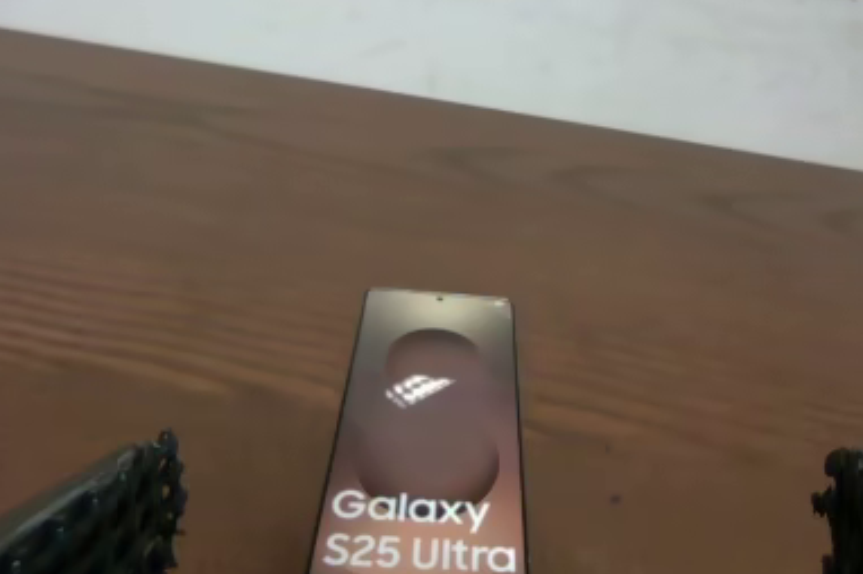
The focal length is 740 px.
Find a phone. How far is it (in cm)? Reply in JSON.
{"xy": [421, 502], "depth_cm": 27.1}
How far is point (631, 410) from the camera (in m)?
0.345
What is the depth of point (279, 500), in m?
0.273
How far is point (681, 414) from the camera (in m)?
0.348
